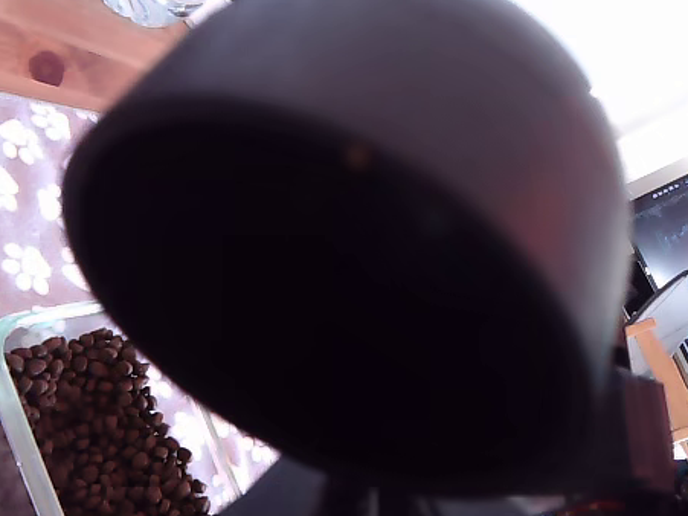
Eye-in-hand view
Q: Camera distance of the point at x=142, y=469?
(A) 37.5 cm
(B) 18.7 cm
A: A
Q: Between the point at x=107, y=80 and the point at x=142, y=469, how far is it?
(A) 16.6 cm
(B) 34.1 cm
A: B
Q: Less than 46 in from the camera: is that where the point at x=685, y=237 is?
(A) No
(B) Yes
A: A
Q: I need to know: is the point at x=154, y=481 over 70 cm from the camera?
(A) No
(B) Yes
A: A
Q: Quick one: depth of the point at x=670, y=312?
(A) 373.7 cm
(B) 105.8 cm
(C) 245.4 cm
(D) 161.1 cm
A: C
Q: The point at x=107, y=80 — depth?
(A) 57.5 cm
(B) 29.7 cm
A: A
